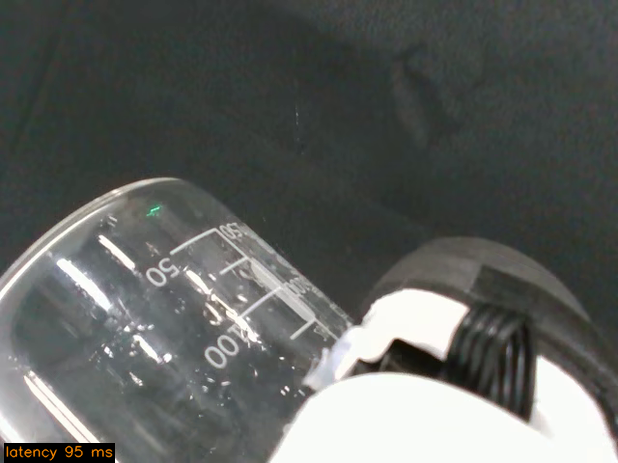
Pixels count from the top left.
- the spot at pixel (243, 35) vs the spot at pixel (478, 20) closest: the spot at pixel (478, 20)
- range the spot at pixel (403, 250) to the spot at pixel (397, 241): 0.5cm
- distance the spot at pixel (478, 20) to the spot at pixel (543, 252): 10.7cm
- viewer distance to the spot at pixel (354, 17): 28.4cm
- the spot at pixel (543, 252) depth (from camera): 25.7cm
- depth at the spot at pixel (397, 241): 27.9cm
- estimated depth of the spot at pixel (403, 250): 27.8cm
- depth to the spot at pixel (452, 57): 26.9cm
